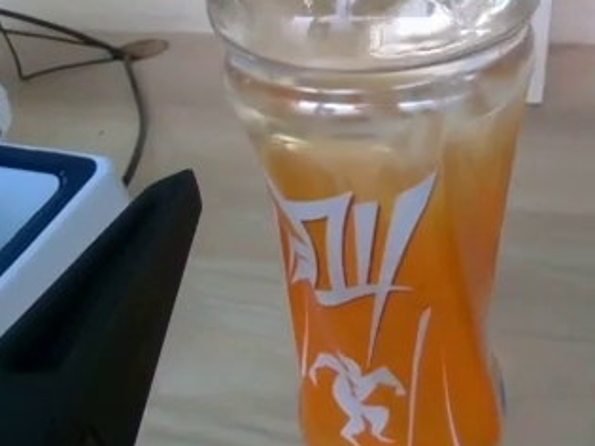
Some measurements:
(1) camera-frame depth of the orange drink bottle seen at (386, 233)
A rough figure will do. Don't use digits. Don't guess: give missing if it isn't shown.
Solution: thirteen centimetres
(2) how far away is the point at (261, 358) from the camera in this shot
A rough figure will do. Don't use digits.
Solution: twenty-eight centimetres
